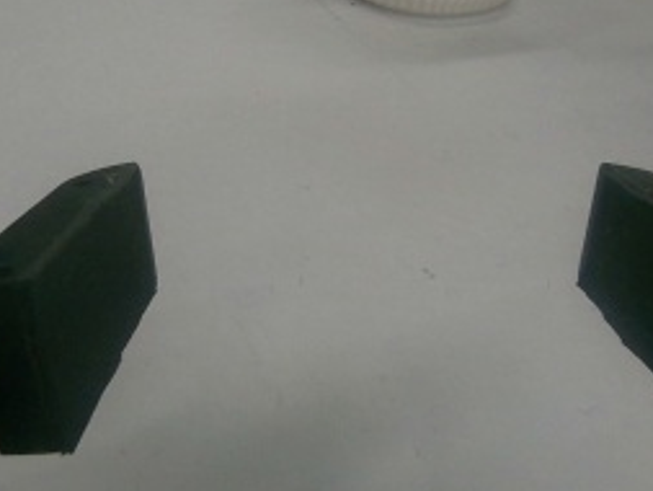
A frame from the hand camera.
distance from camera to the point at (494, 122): 254 mm
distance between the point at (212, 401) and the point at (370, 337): 49 mm
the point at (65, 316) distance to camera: 74 mm
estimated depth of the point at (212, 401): 148 mm
